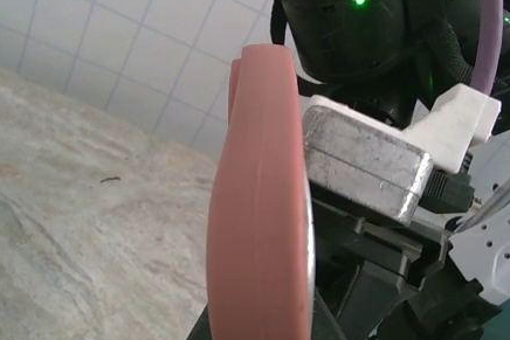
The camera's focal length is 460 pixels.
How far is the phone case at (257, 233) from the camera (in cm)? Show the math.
True size ~ 1.3 cm
Opposite edges: (207, 233), (312, 233)
Size in the image = 312 - 207 = 105 px
Distance from the camera = focal length * true size / size in the image = 460 * 1.3 / 105 = 5.7 cm
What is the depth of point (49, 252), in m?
0.420
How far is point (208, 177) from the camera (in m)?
0.628
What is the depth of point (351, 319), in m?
0.180
